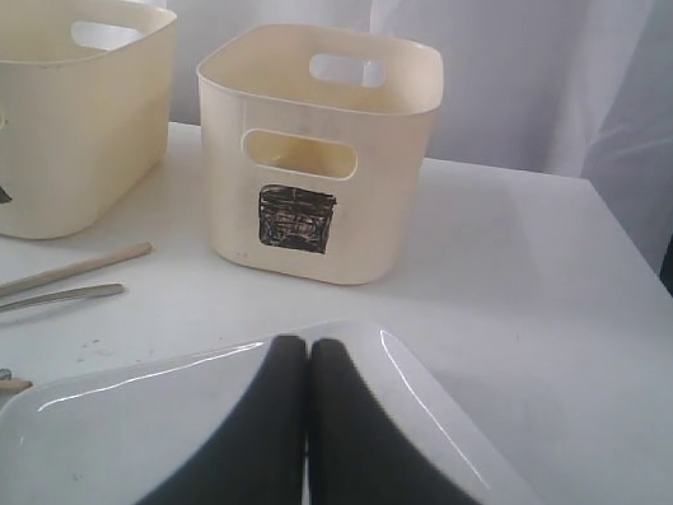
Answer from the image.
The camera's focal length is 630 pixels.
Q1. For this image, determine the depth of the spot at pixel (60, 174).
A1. It's about 46.7 centimetres away.

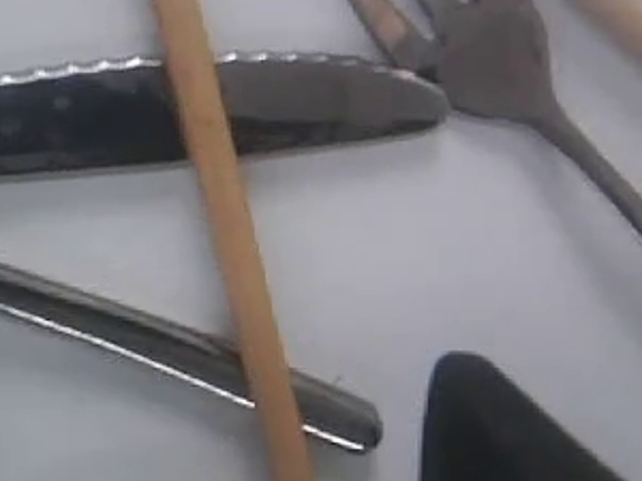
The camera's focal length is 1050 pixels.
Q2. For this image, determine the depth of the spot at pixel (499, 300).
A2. It's about 20.0 centimetres away.

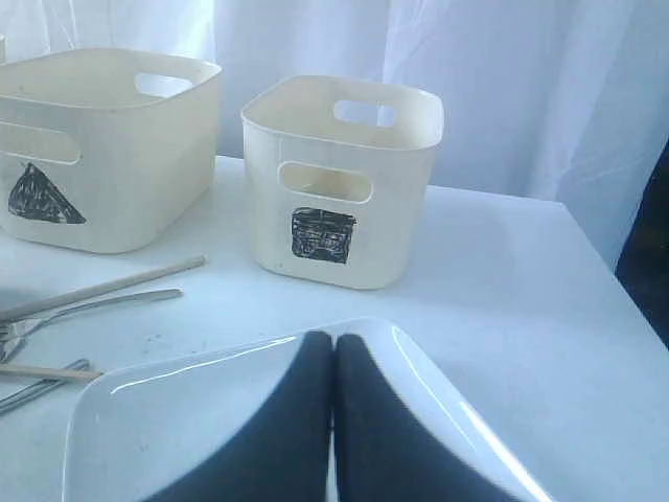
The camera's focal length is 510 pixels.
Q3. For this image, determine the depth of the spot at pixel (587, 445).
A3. It's about 35.2 centimetres away.

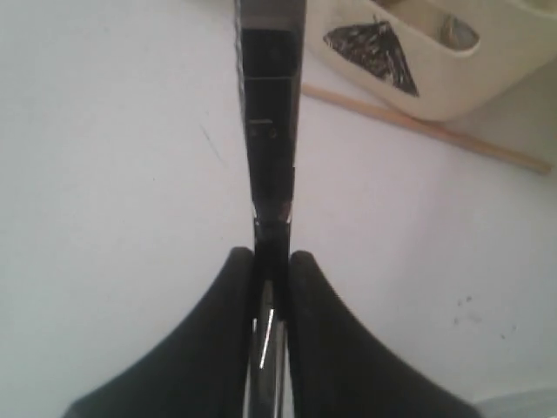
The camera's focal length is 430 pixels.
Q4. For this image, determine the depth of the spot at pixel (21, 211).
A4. It's about 31.7 centimetres away.

